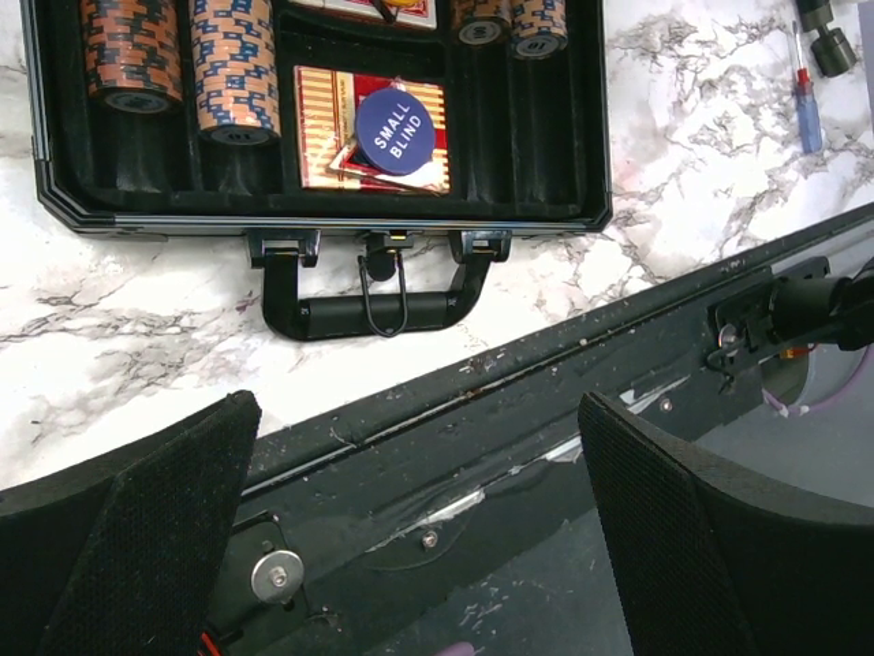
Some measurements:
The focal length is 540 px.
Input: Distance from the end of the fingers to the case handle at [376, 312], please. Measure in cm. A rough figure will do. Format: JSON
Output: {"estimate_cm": 17}
